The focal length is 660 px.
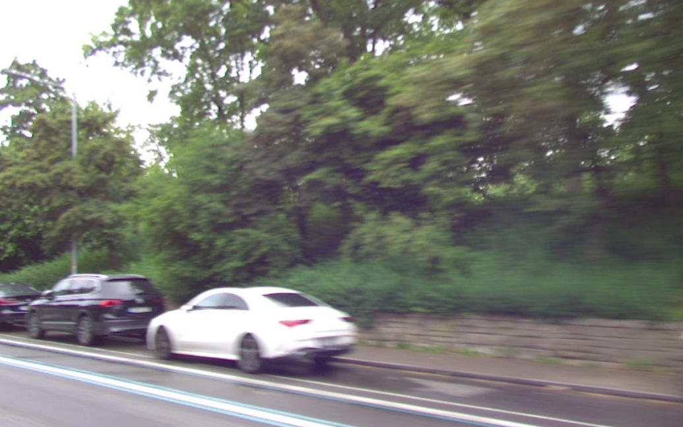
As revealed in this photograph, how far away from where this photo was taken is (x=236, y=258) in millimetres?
17322

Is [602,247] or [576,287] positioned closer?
[576,287]

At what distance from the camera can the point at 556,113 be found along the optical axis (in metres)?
11.1

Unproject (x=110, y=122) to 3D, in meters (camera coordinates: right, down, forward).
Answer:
(-8.66, -3.30, 25.38)

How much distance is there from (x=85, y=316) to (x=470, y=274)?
9.06 meters

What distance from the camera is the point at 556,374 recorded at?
1013 centimetres

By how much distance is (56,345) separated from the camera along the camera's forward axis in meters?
16.0

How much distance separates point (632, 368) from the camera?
1054cm

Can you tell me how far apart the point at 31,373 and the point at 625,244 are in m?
11.5

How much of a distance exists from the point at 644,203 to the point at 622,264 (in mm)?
3926

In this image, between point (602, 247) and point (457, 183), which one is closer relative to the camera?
point (602, 247)

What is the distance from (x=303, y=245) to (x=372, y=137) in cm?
385

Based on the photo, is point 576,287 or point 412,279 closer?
point 576,287

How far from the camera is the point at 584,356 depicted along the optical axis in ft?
36.6

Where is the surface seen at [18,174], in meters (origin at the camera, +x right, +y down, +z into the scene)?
(-11.16, -1.29, 23.39)

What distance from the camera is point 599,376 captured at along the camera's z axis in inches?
384

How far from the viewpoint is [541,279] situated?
39.9ft

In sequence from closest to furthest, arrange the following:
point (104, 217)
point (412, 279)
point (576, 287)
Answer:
1. point (576, 287)
2. point (412, 279)
3. point (104, 217)

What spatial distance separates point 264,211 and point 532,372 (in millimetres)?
9284

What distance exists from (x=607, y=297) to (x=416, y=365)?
11.6 feet

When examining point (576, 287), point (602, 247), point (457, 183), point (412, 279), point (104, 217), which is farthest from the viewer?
point (104, 217)

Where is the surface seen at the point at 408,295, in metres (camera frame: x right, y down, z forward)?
(1.45, 1.72, 13.96)

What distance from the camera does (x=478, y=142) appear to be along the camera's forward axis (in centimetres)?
1641
